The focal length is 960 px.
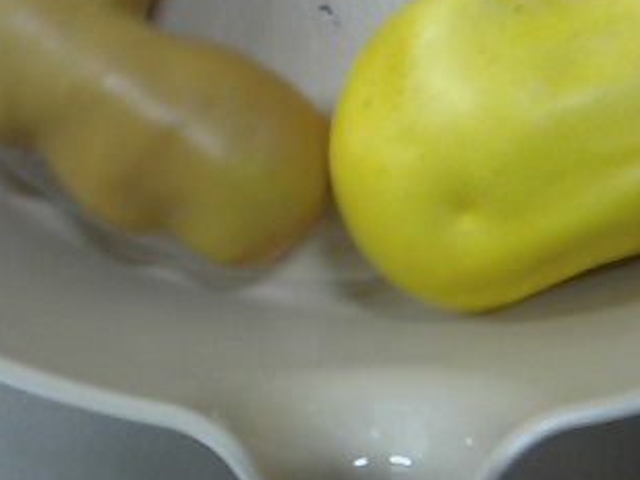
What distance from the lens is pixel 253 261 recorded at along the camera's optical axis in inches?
6.59

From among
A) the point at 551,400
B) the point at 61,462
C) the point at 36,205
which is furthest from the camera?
the point at 61,462

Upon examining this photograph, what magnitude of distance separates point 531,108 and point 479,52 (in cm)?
1.2

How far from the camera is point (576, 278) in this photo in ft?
0.542

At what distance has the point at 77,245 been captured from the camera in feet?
0.592

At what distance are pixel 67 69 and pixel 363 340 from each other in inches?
2.63

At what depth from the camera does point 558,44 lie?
14.0 cm

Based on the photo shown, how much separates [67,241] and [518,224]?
0.279 ft

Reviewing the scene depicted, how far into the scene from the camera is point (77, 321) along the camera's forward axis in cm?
15.7

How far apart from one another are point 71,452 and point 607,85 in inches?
16.89

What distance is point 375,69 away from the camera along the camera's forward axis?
0.151 metres

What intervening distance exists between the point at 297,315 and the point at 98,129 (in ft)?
0.154

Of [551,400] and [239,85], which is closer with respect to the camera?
[551,400]

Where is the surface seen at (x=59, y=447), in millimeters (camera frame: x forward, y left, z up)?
(508, 139, -111)

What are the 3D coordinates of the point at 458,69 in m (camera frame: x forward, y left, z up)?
(0.142, -0.020, 0.025)

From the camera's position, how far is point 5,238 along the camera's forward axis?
0.172 metres

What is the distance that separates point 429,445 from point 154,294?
2.33 inches

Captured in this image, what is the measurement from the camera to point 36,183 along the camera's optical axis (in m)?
0.186

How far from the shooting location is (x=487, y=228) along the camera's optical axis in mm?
147

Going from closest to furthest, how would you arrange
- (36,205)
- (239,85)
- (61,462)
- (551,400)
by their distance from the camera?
(551,400) → (239,85) → (36,205) → (61,462)

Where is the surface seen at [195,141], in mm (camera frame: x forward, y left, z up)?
(156, 20, 16)

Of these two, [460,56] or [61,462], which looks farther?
[61,462]

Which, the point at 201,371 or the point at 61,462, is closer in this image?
the point at 201,371
